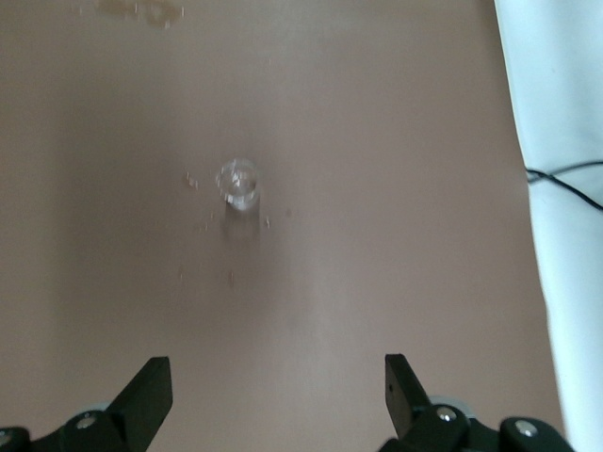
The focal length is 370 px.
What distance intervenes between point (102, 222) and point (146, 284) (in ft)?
0.34

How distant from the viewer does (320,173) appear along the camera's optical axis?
501mm

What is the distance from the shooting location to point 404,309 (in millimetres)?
478

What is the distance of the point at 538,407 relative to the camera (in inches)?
18.33

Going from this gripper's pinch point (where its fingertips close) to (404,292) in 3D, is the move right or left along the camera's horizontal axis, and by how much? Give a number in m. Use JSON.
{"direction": "right", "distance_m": 0.144}

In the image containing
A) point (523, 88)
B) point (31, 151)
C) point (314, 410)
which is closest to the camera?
point (314, 410)

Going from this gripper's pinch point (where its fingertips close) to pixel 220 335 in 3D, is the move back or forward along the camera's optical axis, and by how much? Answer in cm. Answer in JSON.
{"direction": "forward", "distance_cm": 29.7}

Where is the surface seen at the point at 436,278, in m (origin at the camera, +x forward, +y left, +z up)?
(0.486, -0.178, -0.068)

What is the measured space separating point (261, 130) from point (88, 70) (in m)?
0.26

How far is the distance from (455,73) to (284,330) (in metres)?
0.44

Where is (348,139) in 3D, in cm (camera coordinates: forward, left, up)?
(51.0, -6.2, 12.3)

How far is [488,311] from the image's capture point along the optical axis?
48.2 centimetres

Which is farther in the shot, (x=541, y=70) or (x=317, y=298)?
(x=541, y=70)

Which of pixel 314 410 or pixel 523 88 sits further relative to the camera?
pixel 523 88

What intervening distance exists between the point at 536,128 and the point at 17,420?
78.4cm

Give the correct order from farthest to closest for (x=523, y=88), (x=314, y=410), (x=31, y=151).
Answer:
1. (x=523, y=88)
2. (x=31, y=151)
3. (x=314, y=410)

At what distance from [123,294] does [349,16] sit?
506 millimetres

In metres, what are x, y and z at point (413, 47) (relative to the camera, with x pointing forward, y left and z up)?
(0.538, -0.163, 0.268)

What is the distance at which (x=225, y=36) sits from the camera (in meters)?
0.53

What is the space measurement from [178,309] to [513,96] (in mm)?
562

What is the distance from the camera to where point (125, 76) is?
510 millimetres

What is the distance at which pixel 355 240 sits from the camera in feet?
1.60

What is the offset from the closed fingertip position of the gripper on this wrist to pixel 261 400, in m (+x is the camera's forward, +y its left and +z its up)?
(0.288, 0.042, -0.156)

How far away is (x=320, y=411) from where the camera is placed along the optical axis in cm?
45.3

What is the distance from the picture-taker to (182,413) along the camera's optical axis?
0.44 meters

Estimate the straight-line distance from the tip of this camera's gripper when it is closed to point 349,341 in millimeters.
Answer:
324

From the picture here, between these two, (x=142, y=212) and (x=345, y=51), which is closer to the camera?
(x=142, y=212)
